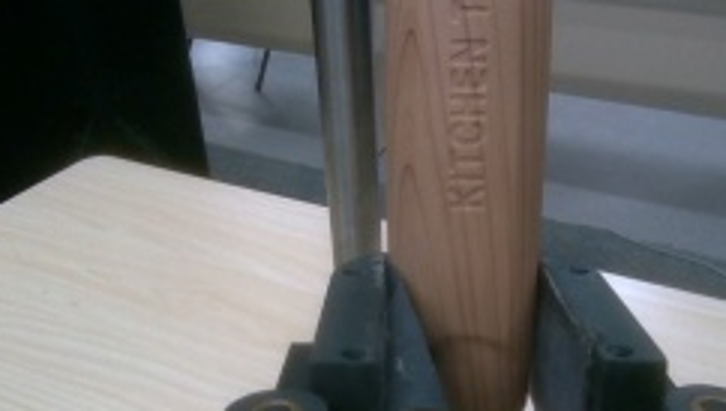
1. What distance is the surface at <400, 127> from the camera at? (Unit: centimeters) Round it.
~10cm
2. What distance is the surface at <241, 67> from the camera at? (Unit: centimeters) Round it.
~261cm
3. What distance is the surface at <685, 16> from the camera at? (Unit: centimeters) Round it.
~134cm
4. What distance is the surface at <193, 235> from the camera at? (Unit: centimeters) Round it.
~58cm
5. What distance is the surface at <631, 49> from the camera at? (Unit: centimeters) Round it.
~141cm
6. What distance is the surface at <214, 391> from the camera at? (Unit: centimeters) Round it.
~42cm
